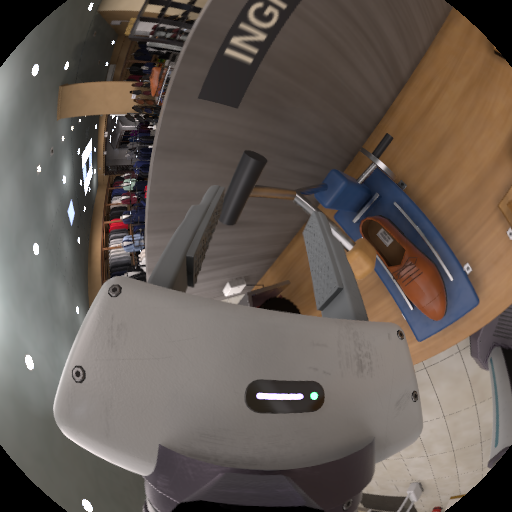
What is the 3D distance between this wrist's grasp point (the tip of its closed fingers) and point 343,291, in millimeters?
87

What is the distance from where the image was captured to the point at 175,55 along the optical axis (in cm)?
360.3

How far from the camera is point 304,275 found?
0.706m

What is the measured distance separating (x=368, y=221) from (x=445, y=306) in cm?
27.6

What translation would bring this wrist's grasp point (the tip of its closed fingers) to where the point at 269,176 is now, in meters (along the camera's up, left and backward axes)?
(0.144, -0.022, -0.270)

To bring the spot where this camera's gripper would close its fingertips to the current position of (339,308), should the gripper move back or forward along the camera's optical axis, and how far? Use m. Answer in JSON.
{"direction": "back", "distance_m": 0.059}

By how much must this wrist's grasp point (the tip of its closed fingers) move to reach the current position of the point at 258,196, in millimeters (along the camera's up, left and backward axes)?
(26, 6, -58)

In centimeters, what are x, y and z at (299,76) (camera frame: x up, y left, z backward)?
(31.2, -7.6, -22.3)

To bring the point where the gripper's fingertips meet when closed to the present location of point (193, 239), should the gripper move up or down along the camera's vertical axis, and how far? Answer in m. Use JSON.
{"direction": "down", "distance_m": 0.030}

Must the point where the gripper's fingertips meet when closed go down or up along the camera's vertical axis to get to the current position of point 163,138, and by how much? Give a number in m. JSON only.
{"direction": "up", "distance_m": 0.143}

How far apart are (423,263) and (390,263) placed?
0.094 meters

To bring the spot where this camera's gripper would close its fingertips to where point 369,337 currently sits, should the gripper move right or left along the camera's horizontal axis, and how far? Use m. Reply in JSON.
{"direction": "right", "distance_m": 0.028}

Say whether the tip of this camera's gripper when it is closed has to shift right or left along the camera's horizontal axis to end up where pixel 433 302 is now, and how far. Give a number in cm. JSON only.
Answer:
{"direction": "right", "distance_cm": 37.2}

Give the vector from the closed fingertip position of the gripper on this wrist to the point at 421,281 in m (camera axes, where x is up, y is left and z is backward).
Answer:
(-0.090, -0.332, -0.147)

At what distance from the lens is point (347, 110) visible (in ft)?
1.047

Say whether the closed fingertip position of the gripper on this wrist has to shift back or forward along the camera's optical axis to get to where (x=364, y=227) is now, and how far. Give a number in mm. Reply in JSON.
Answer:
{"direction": "forward", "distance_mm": 248}

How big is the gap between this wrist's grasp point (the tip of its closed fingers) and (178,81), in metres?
0.232

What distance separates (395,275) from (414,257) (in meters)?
0.057

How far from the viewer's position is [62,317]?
214.0 centimetres

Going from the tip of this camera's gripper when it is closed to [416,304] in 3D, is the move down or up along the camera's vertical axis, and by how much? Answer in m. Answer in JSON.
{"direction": "down", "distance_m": 0.146}
